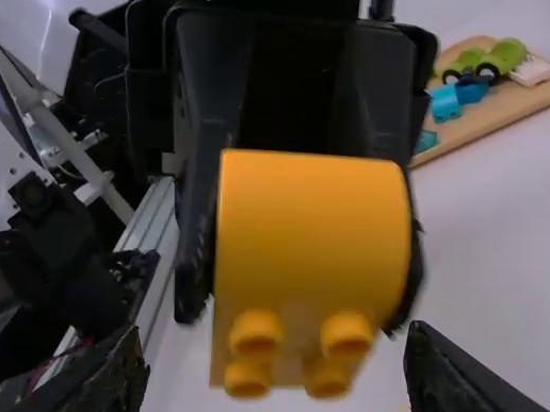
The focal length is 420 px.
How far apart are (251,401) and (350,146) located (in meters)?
0.280

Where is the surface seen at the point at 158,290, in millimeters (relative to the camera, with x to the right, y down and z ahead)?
(-138, 100, 497)

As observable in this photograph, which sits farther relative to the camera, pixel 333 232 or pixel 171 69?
pixel 171 69

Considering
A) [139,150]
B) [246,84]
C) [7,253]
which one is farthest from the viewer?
[7,253]

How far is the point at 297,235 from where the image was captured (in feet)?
0.221

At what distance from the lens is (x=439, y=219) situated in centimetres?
37.2

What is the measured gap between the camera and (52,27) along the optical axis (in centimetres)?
21.4

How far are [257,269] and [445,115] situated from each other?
0.479m

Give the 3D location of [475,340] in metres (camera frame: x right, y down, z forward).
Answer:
(0.128, 0.086, 0.268)

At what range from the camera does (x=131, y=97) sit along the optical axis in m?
0.134

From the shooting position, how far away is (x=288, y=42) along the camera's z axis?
111 millimetres

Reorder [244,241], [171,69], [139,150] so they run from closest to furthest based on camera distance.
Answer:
[244,241], [171,69], [139,150]

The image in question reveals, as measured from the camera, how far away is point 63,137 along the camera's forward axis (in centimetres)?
114.7

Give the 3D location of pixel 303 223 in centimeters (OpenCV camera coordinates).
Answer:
(0.5, 0.3, 6.8)

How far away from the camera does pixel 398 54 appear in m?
0.113

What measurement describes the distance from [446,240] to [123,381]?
31.8 cm

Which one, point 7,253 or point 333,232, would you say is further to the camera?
point 7,253

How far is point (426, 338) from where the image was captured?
0.082 meters

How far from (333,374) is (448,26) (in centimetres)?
80.4

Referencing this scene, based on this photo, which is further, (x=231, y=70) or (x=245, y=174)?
(x=231, y=70)

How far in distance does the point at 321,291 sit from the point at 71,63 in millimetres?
211

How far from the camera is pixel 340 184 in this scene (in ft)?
0.233

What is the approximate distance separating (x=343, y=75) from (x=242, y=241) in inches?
2.47
